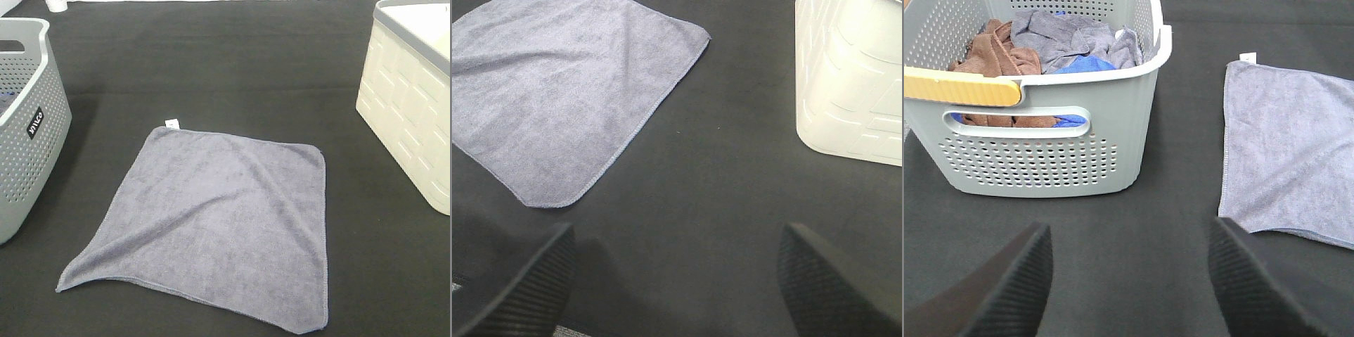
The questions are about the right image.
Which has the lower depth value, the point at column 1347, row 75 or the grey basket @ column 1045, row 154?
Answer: Looking at the point at column 1347, row 75 and the grey basket @ column 1045, row 154, the camera sits closer to the grey basket @ column 1045, row 154.
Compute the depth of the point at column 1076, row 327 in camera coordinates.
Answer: The depth at the point at column 1076, row 327 is 326 millimeters.
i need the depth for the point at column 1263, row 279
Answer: The camera sees the point at column 1263, row 279 at a depth of 81 millimeters.
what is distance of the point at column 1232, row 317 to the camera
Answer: The point at column 1232, row 317 has a depth from the camera of 101 millimeters.
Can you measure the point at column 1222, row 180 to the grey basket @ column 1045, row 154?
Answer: The grey basket @ column 1045, row 154 lies at a distance from the point at column 1222, row 180 of about 227 millimeters.
